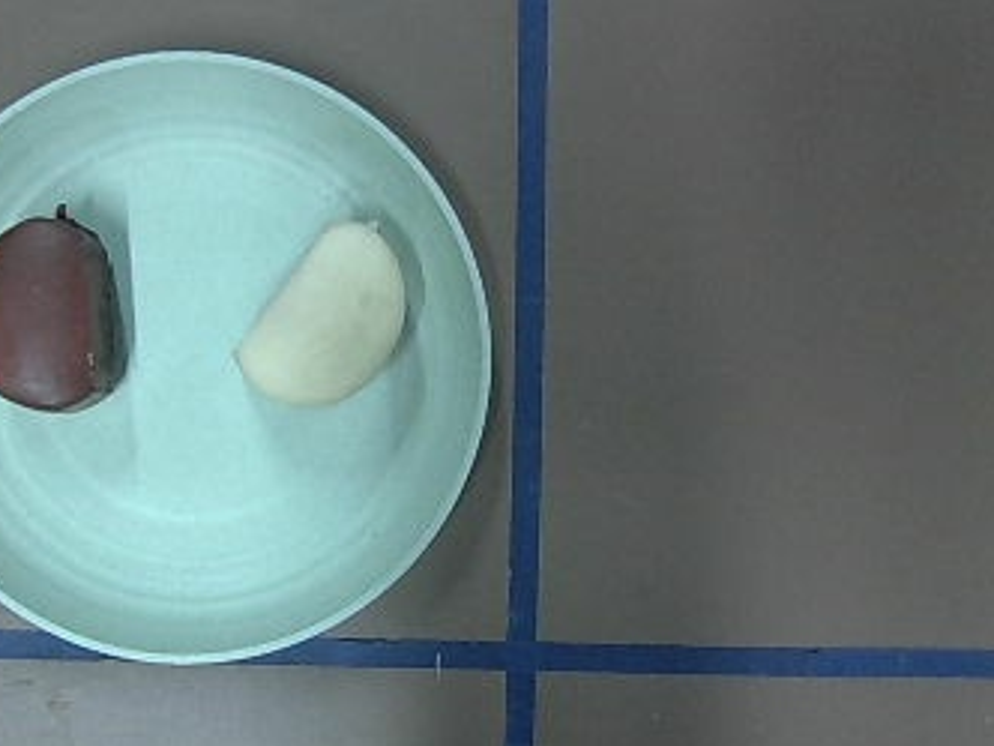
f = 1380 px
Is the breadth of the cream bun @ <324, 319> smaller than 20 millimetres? Nope.
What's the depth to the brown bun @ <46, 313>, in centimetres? 43.6
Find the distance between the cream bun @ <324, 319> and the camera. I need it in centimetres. 44.1
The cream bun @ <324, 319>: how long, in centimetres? 6.0
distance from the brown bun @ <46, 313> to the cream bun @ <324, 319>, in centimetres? 8.8
